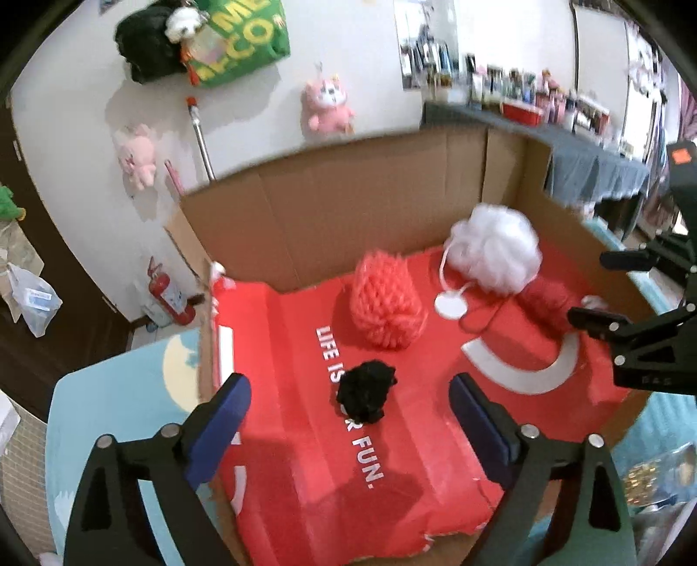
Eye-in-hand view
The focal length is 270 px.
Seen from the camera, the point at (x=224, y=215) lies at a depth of 18.9 cm.
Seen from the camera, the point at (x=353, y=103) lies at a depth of 83.3 cm.
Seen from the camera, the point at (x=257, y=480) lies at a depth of 13.4 cm.
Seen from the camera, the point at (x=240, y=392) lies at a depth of 10.0 cm.
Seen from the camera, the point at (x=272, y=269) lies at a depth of 24.2 cm.
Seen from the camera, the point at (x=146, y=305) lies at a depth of 110.6 cm.
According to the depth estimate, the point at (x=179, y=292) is 117.3 cm from the camera.
